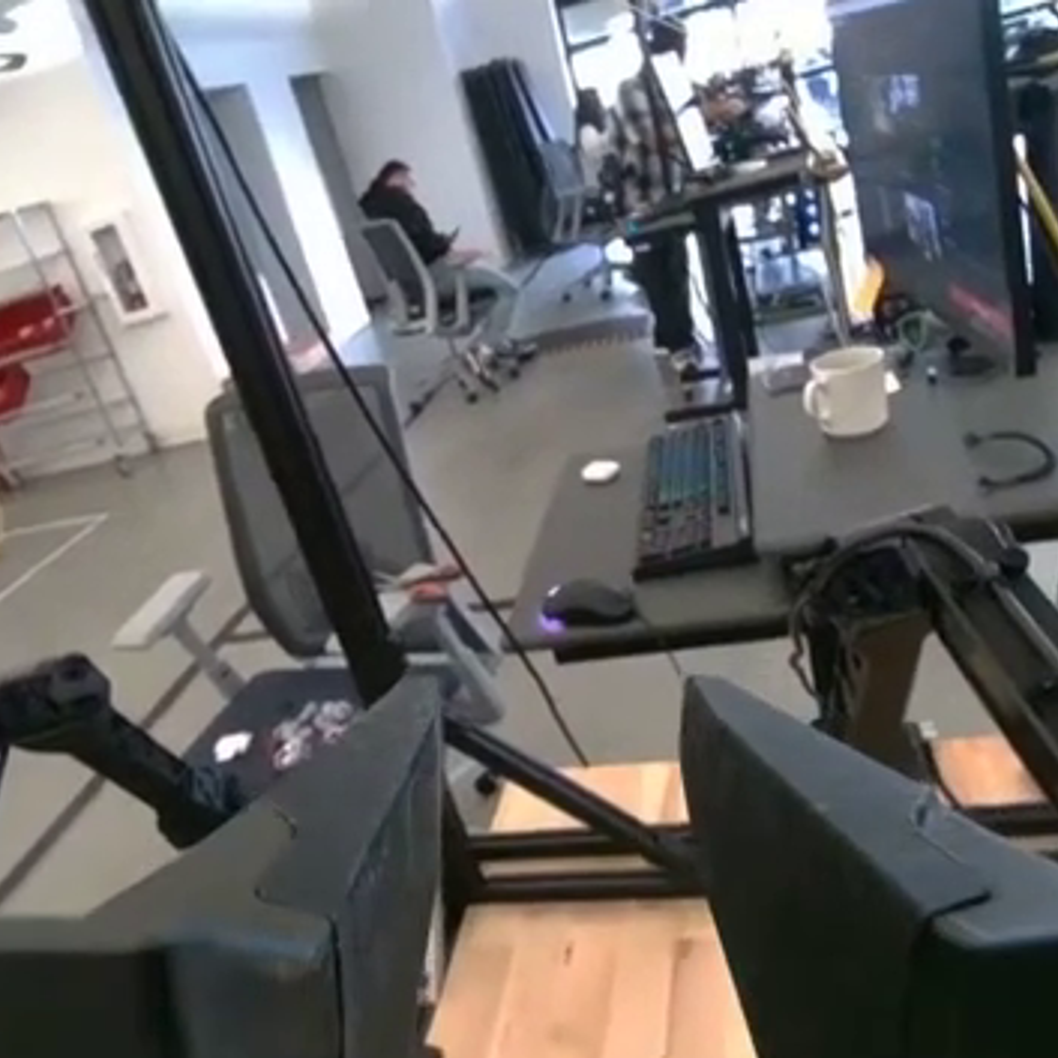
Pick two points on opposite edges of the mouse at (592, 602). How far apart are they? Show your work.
Real span ≈ 11.6 cm
Edge pixels: (543, 602), (633, 602)
Apparent span = 633 − 543 = 90 px
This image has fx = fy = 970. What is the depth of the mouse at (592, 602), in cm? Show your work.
Distance = focal length × real span / apparent span = 970 × 11.6 / 90 = 125.0 cm
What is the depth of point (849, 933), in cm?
7.0
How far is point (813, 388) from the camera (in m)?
1.27
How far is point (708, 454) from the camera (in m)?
1.47
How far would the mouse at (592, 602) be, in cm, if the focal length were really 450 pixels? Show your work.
Distance = focal length × real span / apparent span = 450 × 11.6 / 90 = 58.0 cm
